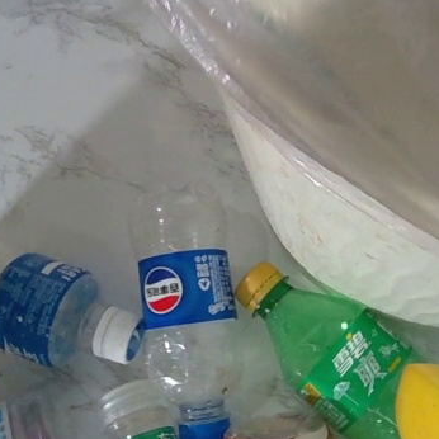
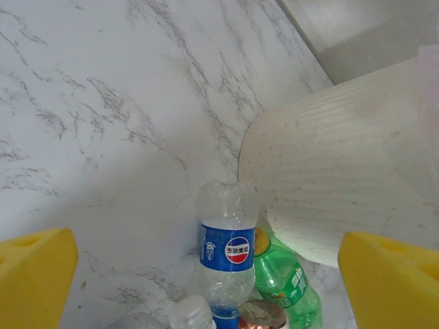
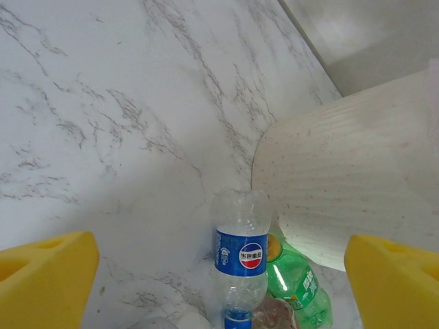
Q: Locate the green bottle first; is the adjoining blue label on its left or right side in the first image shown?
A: left
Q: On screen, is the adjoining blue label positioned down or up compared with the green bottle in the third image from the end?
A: up
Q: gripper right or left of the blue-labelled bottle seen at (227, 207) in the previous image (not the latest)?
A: left
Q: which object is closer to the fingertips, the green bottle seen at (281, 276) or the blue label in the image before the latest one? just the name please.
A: blue label
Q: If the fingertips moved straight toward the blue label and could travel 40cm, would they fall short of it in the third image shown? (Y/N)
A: N.
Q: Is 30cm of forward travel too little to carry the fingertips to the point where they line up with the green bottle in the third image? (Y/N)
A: N.
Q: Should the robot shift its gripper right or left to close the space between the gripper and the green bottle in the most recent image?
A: right
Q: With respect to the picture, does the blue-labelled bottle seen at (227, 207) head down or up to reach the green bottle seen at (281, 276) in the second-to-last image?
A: down
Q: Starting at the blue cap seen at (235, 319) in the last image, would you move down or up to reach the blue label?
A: up
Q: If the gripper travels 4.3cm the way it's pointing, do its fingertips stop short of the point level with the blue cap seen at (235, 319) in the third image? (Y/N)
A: Y.
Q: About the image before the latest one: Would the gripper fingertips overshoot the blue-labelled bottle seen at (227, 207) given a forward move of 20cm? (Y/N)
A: Y.
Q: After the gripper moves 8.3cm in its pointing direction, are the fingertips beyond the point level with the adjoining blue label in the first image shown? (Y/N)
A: N.
